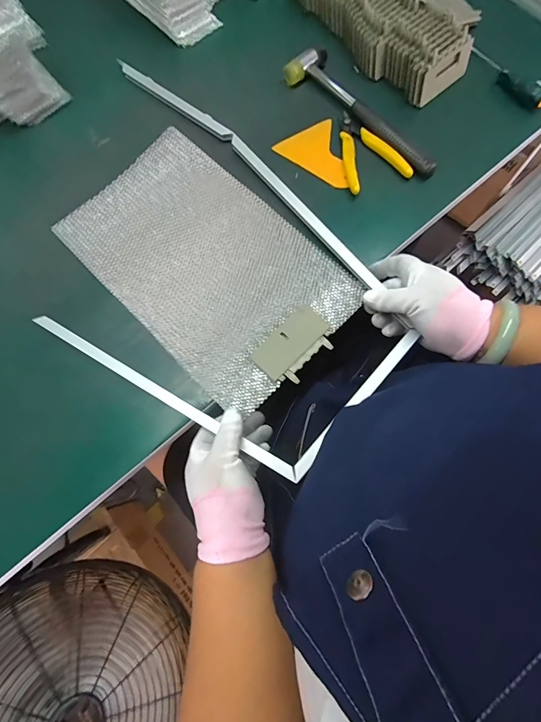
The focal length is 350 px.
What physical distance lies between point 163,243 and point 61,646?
67.9cm

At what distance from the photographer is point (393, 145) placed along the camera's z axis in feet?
1.409

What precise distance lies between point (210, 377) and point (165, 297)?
110 mm

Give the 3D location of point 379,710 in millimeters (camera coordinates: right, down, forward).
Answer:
(41, 130, 131)

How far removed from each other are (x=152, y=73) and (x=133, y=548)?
3.094ft

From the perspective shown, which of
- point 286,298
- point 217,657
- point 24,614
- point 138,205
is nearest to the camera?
point 217,657

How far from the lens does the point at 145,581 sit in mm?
750

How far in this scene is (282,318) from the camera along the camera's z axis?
391 millimetres

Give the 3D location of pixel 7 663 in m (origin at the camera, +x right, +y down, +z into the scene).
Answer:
(-0.417, 0.478, 0.559)

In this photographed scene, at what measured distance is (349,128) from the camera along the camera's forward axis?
446 millimetres

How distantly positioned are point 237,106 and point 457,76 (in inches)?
11.31

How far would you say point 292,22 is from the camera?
1.629 ft

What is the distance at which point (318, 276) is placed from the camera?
0.396 metres

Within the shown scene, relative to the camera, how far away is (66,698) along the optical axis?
0.542 m

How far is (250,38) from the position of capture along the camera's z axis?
49.8cm

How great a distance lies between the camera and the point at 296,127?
1.520 feet

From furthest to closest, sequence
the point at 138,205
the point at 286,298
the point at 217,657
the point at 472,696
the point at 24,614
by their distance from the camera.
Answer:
the point at 24,614, the point at 138,205, the point at 286,298, the point at 217,657, the point at 472,696

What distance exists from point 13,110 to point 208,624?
2.057 ft

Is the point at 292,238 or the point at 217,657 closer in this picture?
the point at 217,657

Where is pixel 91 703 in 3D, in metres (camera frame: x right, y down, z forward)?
(-0.275, 0.526, 0.543)

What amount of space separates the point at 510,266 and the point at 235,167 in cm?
43.2

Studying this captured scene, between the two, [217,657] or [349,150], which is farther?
[349,150]

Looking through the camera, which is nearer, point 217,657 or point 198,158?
point 217,657
